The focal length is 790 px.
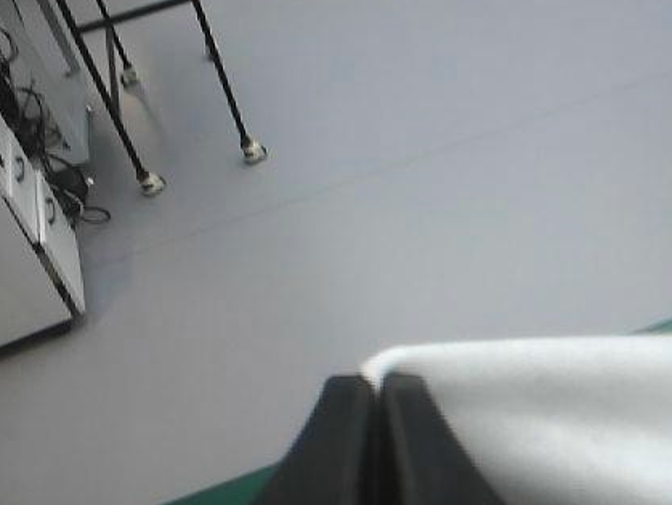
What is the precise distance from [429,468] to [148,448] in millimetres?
1781

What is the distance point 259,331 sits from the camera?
76.48 inches

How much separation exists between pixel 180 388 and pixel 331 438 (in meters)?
1.842

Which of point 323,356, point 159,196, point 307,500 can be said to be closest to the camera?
point 307,500

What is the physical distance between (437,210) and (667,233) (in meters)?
0.567

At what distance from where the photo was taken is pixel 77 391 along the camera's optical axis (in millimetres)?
1970

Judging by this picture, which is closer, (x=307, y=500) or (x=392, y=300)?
(x=307, y=500)

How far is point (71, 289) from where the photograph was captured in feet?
7.023

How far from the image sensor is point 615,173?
1.980 meters

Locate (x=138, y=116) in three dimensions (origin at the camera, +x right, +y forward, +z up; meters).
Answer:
(-0.715, 2.909, 0.497)

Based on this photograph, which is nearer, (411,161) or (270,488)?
(270,488)

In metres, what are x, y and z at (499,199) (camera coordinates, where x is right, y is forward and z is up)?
(0.421, 2.019, 0.137)

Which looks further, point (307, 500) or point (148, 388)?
point (148, 388)

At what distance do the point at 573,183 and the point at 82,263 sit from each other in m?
1.404

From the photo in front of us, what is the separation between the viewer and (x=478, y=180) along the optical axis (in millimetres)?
2096

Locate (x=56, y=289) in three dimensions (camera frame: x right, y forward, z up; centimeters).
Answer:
(-71.9, 210.3, -9.4)

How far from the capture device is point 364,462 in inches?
3.72

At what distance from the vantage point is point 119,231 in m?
2.423

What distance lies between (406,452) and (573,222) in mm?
1883

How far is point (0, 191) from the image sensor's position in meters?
1.900

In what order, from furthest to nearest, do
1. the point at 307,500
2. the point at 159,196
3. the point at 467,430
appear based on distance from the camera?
1. the point at 159,196
2. the point at 467,430
3. the point at 307,500

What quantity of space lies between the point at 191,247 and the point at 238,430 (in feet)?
2.284

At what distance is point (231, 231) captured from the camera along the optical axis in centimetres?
228.0
